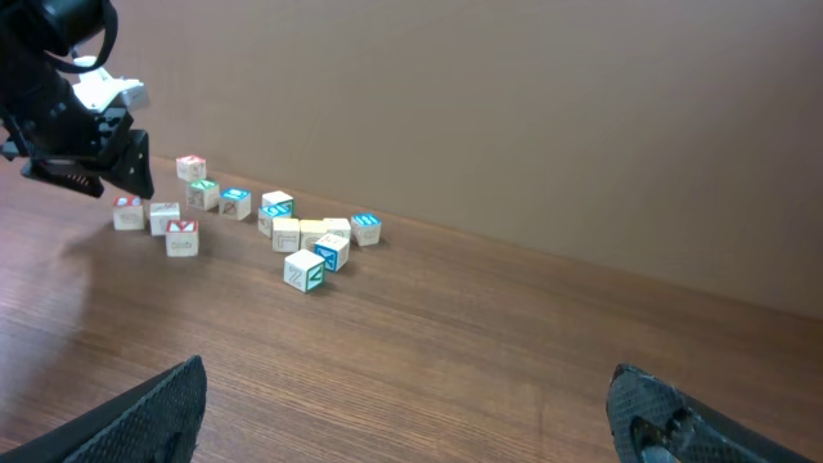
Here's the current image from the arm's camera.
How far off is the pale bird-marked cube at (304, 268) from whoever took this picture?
42.0 centimeters

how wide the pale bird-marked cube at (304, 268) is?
4.1 centimeters

